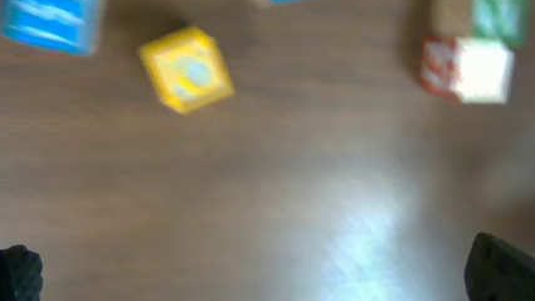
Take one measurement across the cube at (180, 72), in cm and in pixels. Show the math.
Real size ≈ 3.5 cm
Edges: (154, 84), (221, 56)
Apparent size = √((221 − 154)² + (84 − 56)²) = 73 px
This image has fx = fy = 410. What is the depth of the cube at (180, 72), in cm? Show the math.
Depth = focal length × real size ÷ apparent size = 410 × 3.5 ÷ 73 = 19.7 cm
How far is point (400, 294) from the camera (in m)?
0.287
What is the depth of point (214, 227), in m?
0.248
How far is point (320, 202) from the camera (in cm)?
25.9
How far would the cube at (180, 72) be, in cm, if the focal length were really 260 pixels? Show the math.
Depth = focal length × real size ÷ apparent size = 260 × 3.5 ÷ 73 = 12.5 cm
